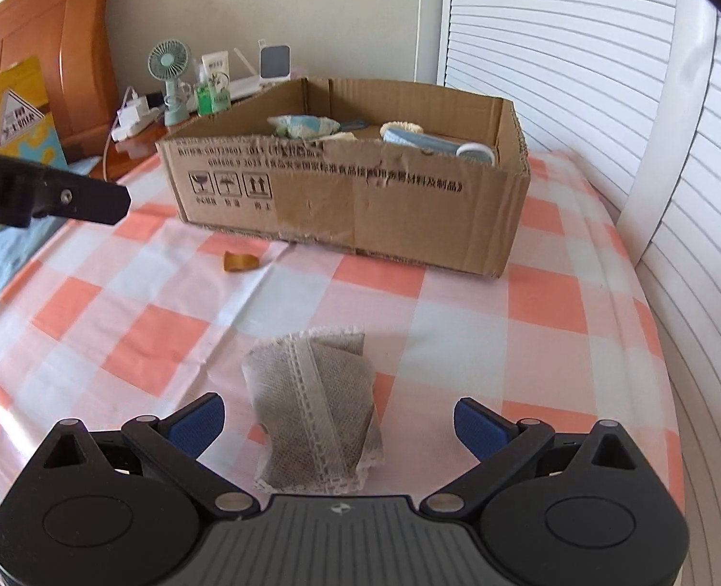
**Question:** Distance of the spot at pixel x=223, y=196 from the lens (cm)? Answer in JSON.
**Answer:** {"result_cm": 23.9}

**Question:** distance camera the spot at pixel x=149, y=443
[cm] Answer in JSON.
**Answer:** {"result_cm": 6.8}

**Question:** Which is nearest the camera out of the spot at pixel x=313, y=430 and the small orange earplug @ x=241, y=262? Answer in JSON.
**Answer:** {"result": "spot at pixel x=313, y=430"}

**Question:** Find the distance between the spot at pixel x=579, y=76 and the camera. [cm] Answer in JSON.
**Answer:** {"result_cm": 35.6}

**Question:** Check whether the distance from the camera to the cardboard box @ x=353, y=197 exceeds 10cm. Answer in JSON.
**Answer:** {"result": true}

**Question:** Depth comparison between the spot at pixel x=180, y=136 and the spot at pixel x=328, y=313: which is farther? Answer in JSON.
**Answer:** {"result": "spot at pixel x=180, y=136"}

